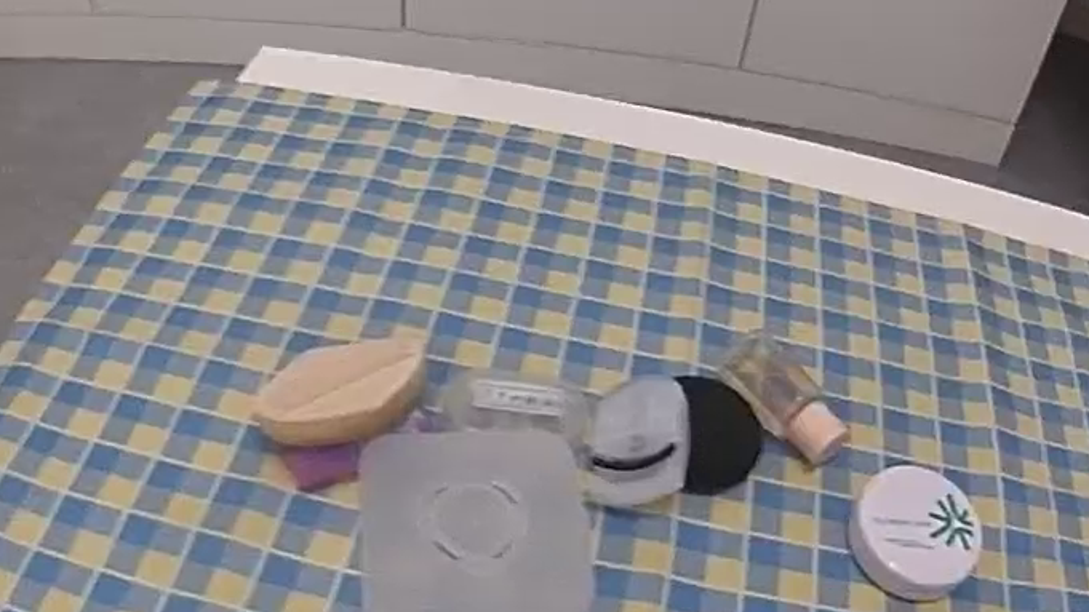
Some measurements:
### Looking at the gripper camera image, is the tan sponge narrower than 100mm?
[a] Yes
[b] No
a

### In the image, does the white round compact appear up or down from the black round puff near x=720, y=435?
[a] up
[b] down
b

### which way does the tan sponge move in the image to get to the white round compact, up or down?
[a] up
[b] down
b

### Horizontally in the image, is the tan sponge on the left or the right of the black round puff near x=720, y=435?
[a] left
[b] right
a

